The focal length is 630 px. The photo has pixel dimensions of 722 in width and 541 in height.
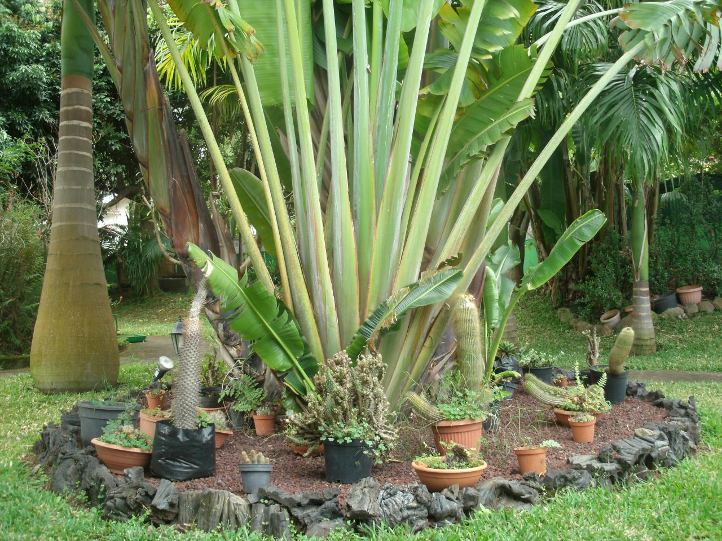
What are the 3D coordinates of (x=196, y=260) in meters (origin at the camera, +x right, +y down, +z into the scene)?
(-1.06, -0.07, 4.06)

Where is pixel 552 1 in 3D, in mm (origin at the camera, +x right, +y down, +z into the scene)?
(2609, -3669, 8578)

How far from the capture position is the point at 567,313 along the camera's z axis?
13.0 m

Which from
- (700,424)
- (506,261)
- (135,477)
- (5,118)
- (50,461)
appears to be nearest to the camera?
(135,477)

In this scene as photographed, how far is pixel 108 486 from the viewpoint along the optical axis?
3.90m

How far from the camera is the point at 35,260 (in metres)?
10.3

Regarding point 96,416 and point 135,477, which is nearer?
point 135,477

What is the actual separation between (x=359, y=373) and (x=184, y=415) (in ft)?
3.87

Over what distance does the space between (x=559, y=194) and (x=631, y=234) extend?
151 centimetres

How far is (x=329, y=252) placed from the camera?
527cm

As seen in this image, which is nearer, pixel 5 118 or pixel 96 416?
pixel 96 416

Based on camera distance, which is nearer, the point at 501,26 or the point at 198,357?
the point at 198,357

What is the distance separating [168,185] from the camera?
564cm

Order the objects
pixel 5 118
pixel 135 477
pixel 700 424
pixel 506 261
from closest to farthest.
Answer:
pixel 135 477
pixel 700 424
pixel 506 261
pixel 5 118

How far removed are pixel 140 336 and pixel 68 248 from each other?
4.99 meters

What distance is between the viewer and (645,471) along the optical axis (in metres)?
4.38

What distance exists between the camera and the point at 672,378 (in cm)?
864

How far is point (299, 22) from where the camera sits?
535cm

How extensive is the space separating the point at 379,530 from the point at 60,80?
17.0m

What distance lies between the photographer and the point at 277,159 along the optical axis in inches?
248

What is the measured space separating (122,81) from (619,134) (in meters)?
5.95

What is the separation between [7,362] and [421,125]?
7865 millimetres

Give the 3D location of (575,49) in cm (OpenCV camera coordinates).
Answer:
(266, -274, 779)
